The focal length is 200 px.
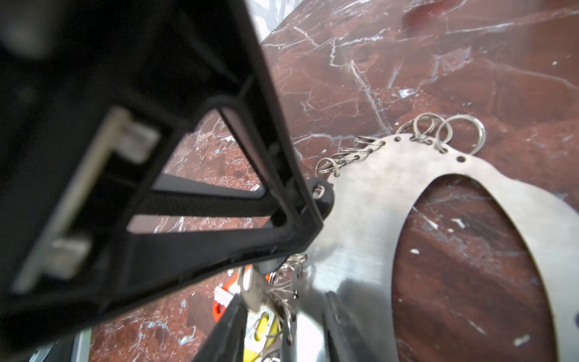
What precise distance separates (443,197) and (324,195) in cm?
7.7

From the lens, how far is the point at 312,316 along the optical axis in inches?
4.35

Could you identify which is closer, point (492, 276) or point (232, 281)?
point (492, 276)

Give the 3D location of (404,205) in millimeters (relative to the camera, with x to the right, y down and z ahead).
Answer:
(70, 12, 117)

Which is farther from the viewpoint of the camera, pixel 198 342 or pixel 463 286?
pixel 198 342

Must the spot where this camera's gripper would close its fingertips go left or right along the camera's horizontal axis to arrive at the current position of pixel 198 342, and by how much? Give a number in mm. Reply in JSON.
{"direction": "left", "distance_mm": 56}

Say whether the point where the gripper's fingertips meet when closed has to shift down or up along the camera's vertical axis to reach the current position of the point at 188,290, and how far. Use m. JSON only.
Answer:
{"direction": "down", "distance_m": 0.033}

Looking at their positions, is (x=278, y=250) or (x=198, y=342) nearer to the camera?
(x=278, y=250)

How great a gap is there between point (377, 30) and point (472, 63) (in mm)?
127

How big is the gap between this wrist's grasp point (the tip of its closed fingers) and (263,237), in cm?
4.4

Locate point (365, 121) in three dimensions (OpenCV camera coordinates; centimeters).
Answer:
(7.1, -4.8, 17.3)

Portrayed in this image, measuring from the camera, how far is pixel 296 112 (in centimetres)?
23.2

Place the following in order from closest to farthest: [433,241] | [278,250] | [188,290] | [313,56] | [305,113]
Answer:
[278,250]
[433,241]
[188,290]
[305,113]
[313,56]

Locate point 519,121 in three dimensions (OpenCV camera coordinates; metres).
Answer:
(0.135, -0.033, 0.116)

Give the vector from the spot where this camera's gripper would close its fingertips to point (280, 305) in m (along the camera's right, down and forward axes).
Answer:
(0.000, 0.017, 0.025)

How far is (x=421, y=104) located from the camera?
6.11 inches

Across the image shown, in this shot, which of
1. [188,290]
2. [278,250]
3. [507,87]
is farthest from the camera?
[188,290]

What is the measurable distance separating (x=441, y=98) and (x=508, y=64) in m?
0.042

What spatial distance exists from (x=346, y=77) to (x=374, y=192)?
0.148 metres

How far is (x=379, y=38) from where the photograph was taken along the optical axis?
9.10 inches

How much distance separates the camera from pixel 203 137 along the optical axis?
0.322 m

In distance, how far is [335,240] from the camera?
0.124 meters

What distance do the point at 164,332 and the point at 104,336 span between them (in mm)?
84

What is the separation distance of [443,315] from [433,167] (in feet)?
0.237

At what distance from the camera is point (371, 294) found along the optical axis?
10.1cm

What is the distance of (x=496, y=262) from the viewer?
9.0cm

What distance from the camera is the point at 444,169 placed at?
0.385ft
